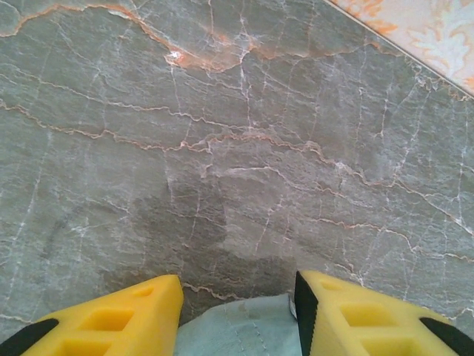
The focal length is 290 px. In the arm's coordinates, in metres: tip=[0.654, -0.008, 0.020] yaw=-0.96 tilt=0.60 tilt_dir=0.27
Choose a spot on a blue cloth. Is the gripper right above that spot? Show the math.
Blue cloth: pixel (259, 325)
Going straight down, the gripper lands at: (235, 285)
Offset right in the image ~ 0.007 m
Offset up in the image ~ -0.012 m
Image right, in the arm's axes = (cos(yaw), sin(yaw)) = (cos(-0.96), sin(-0.96)) = (0.574, -0.819)
Image up, in the arm's axes = (-sin(yaw), cos(yaw)) = (0.819, 0.574)
Move = offset right * image right + offset up * image up = 0.007 * (0.574, -0.819) + (-0.012) * (0.819, 0.574) = (-0.006, -0.013) m
Goal = tip + move = (0.654, -0.008) + (-0.006, -0.013) = (0.648, -0.021) m
Length of the move = sqrt((-0.006)**2 + (-0.013)**2) = 0.014 m
Lined up (within 0.02 m)? 0.014 < 0.02, so yes
